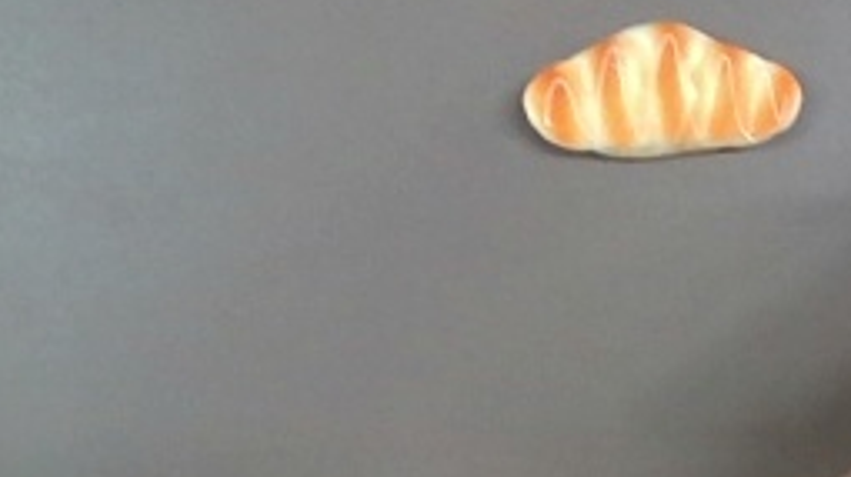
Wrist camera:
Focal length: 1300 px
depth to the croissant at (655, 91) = 62.3 cm
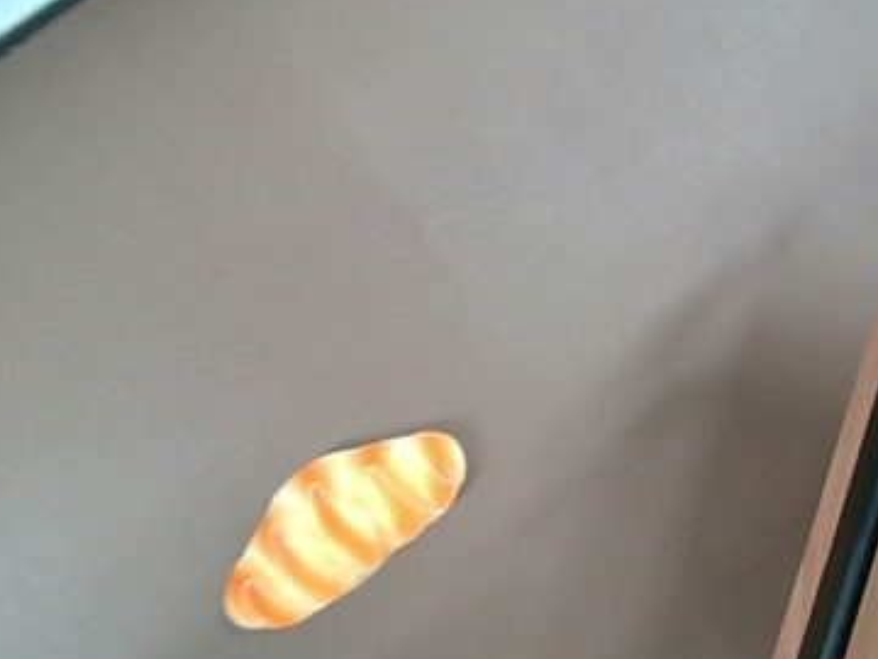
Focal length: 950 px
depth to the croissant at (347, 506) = 45.6 cm
